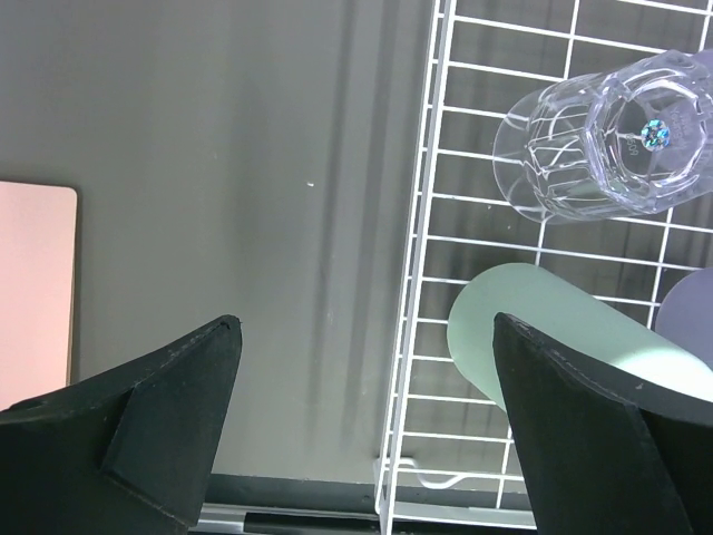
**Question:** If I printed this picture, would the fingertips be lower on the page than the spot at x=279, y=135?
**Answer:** yep

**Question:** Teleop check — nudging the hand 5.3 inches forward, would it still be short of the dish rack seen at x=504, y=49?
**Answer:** yep

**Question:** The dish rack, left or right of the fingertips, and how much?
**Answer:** right 3.8 inches

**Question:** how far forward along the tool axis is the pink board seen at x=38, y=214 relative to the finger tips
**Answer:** 5.2 inches

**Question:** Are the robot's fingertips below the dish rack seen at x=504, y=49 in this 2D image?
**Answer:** yep

